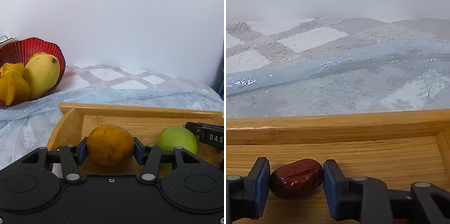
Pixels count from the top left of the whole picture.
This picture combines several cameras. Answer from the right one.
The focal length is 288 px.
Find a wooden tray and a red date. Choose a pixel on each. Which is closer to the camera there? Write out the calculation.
Wooden tray: pixel (277, 125), depth: about 19.7 cm
Red date: pixel (297, 178), depth: about 13.3 cm
Comparison: 13.3 < 19.7
Closer to the camera: red date
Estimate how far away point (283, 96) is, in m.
0.266
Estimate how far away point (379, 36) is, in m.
0.370
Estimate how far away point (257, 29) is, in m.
0.436
